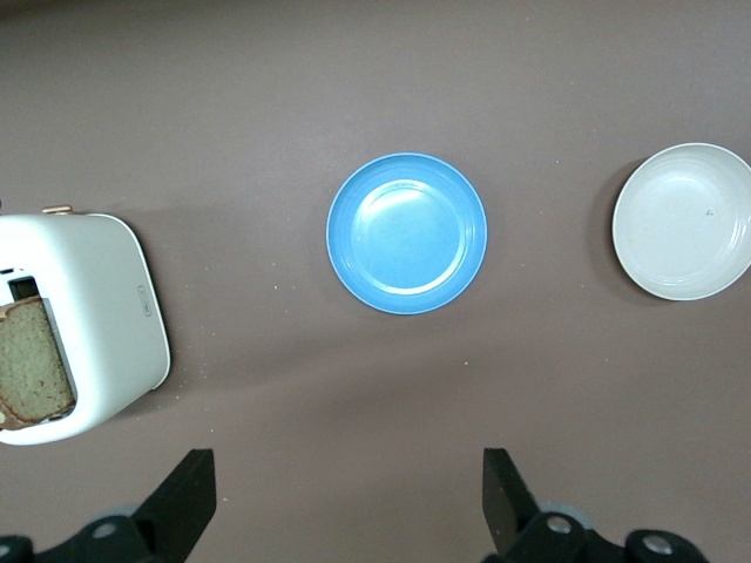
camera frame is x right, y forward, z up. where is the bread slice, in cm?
(-31.3, 41.1, -9.1)

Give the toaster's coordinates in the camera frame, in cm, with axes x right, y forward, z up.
(-29.4, 43.9, 2.5)

